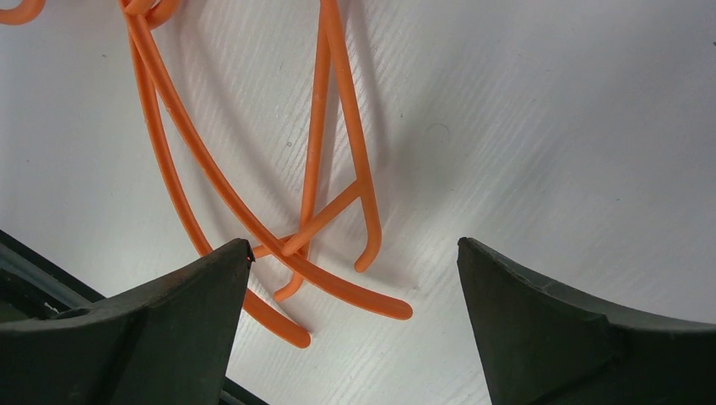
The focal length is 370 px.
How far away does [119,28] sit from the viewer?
193mm

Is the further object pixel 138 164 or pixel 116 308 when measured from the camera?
pixel 138 164

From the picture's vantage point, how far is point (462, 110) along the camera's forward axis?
161 mm

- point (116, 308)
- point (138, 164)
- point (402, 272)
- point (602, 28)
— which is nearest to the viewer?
point (116, 308)

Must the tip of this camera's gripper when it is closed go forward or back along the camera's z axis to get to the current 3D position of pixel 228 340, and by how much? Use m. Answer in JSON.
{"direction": "back", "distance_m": 0.025}

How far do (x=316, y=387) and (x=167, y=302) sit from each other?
0.19 metres

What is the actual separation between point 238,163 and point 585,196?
0.17m

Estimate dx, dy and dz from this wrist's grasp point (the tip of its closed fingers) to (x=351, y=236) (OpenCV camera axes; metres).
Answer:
(-0.001, 0.001, 0.048)

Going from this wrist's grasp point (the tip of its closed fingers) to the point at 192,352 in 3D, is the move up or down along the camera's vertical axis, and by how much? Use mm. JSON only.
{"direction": "down", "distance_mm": 23}

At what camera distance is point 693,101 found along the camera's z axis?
13.8 centimetres

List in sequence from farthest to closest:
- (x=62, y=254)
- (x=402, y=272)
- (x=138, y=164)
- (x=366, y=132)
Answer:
(x=62, y=254), (x=138, y=164), (x=402, y=272), (x=366, y=132)

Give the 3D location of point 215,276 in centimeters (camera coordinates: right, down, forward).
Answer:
(-4.3, 2.2, 11.2)

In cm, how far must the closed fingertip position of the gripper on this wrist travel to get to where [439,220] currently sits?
5.4

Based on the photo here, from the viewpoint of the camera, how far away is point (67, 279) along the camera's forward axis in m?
0.28

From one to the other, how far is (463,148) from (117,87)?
0.637 ft

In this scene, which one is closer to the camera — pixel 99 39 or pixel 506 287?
pixel 506 287

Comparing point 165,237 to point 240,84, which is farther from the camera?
point 165,237

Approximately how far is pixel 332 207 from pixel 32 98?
0.21m

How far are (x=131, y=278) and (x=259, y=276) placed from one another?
10.7 centimetres

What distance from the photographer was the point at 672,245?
0.16 metres

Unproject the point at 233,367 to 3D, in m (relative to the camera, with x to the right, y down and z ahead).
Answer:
(-0.089, 0.118, 0.262)

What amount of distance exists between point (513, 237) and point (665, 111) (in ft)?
0.25

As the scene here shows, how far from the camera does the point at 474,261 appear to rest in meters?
0.13

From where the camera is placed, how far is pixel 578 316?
71mm

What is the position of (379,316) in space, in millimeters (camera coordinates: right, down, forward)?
(13, 66, 212)

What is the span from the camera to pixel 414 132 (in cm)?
17.0

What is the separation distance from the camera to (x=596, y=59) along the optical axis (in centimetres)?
14.2
